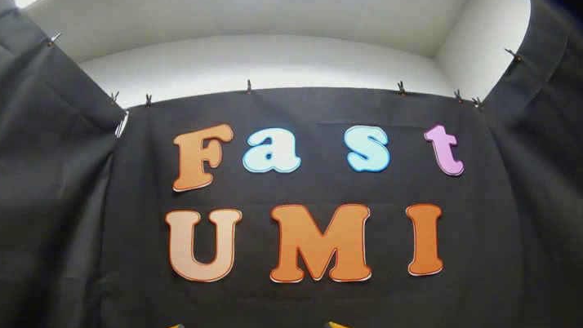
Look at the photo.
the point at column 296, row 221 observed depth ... 86 centimeters
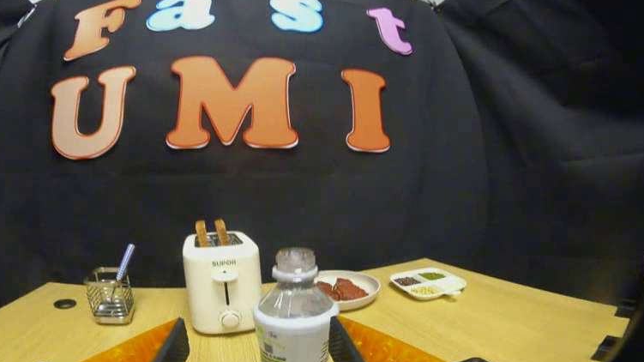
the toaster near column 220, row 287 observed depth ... 34 centimeters
